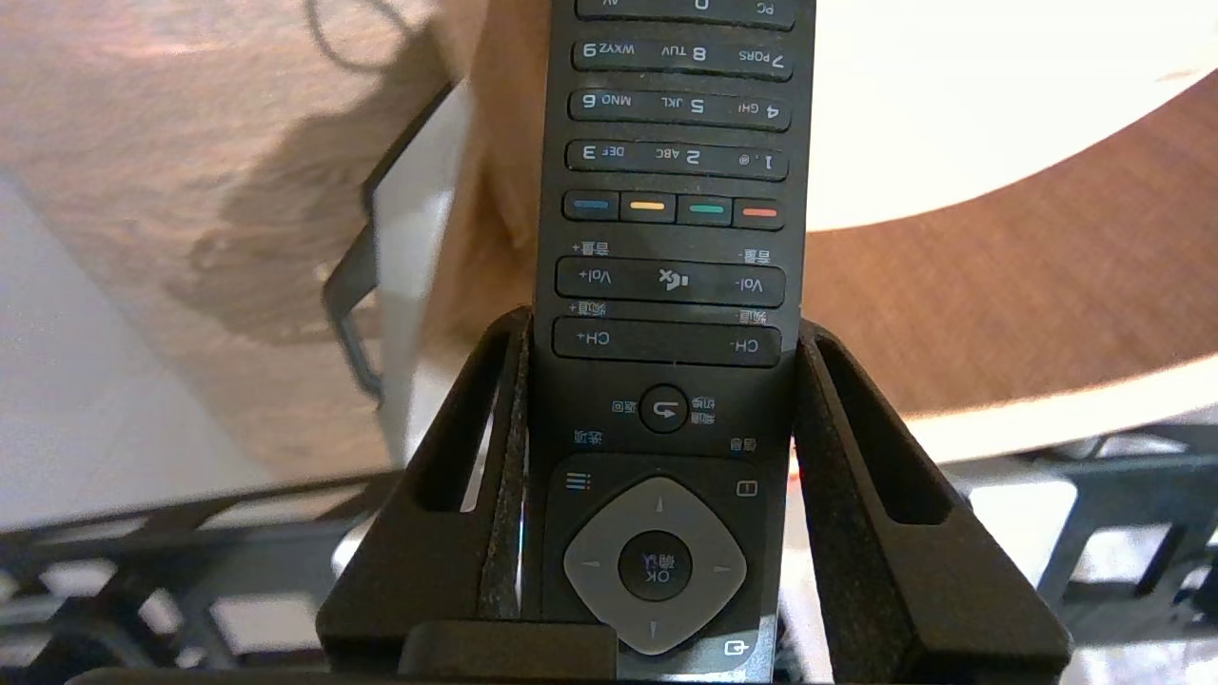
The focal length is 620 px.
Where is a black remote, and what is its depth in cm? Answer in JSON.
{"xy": [678, 87], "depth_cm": 10.1}
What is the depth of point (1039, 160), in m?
0.24
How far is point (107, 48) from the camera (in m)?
0.63
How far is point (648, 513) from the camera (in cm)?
9.7
